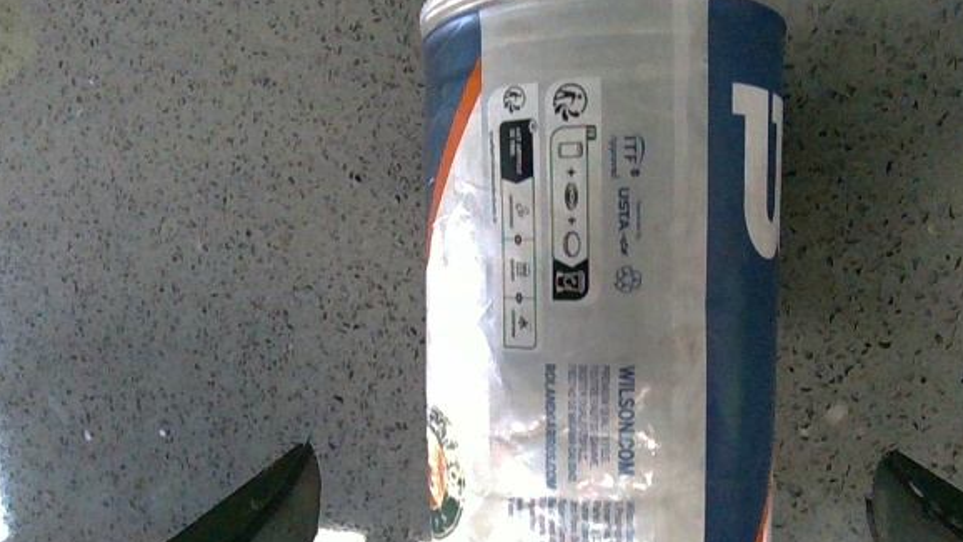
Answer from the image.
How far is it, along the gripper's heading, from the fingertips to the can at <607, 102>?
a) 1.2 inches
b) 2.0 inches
a) 1.2 inches
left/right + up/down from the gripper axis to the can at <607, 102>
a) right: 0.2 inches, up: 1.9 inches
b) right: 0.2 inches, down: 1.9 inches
a) right: 0.2 inches, up: 1.9 inches
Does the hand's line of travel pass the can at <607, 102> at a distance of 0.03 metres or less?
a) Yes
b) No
b) No
